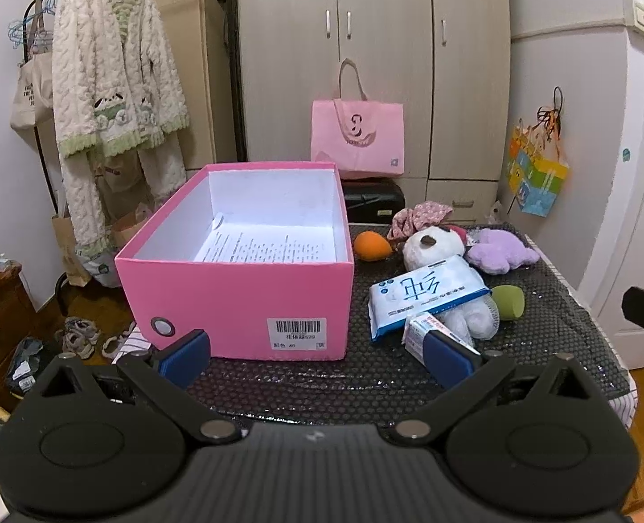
The point at (215,334): how much farther than the point at (442,427)? Give it in m. Use a full sentence.
Answer: The depth offset of the point at (215,334) relative to the point at (442,427) is 0.225 meters.
How far is the point at (55,297) from where the picture was taken? Give it in m. Use a full sentence.
Answer: The camera sees the point at (55,297) at a depth of 1.236 meters.
Is it more than 0.57 meters from the camera to the point at (388,196)? (Y/N)
Answer: Y
Where along the depth axis is the point at (76,41), counting from the camera? Give it in m. Tell me briefly.
Answer: The depth of the point at (76,41) is 0.585 meters.
how far between the point at (442,427) and the point at (215,334)
Give it in m. Use a full sentence.
Answer: The point at (215,334) lies at a distance from the point at (442,427) of about 0.258 meters.
